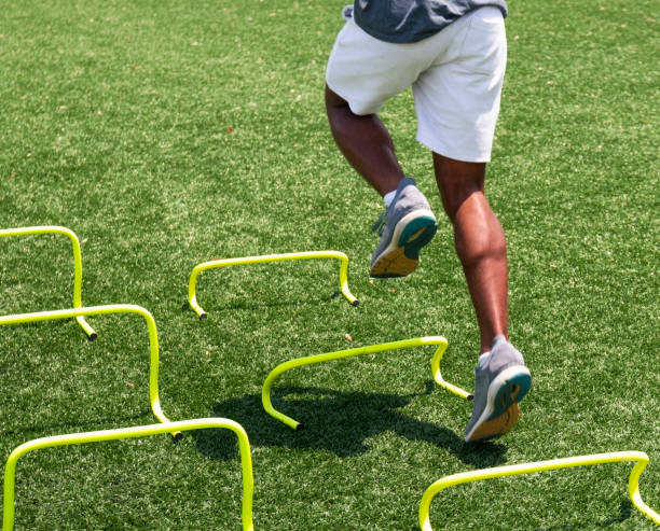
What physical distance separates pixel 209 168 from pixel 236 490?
3308mm

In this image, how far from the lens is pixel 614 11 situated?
33.1 ft

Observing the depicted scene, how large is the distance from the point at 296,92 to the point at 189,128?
3.78ft

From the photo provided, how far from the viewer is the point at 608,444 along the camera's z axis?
3684 mm

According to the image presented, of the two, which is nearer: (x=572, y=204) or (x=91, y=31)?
(x=572, y=204)

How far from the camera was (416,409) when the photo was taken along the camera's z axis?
391 cm

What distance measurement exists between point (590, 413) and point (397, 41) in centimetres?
171

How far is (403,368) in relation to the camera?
4195 mm

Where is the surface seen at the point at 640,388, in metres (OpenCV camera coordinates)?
(1.33, 0.53, 4.04)

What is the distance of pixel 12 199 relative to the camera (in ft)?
19.1

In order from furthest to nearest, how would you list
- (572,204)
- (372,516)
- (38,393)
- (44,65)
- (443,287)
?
(44,65) > (572,204) > (443,287) > (38,393) > (372,516)

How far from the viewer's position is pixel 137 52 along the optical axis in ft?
28.9

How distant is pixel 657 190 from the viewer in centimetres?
604

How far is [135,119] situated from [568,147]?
127 inches

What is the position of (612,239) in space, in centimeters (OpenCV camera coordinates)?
(161, -15, 538)

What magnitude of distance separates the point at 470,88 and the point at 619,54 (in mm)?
5820

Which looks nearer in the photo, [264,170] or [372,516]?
[372,516]

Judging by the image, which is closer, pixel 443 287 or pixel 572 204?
pixel 443 287

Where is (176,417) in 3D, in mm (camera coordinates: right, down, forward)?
(-628, 621, 3844)

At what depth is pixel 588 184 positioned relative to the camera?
611cm

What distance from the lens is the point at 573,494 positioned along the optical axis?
340 cm

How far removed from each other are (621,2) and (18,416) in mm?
8747

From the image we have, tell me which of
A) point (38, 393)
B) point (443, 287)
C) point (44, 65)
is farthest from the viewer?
point (44, 65)
